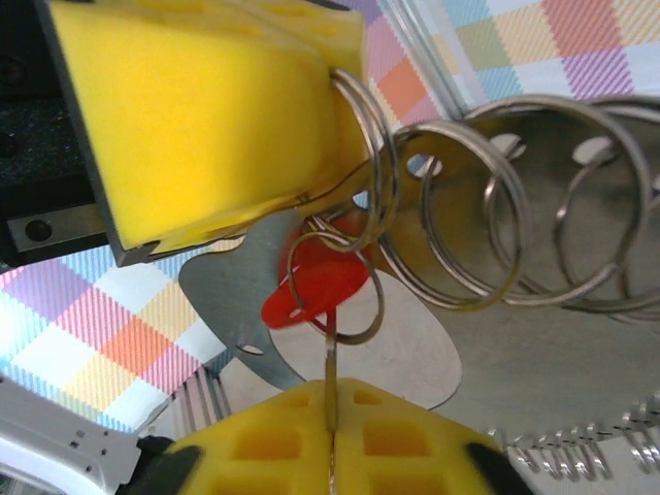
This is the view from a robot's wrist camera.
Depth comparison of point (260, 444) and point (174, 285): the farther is point (174, 285).
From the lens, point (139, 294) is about 27.1 inches away.
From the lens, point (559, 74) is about 24.1 inches away.
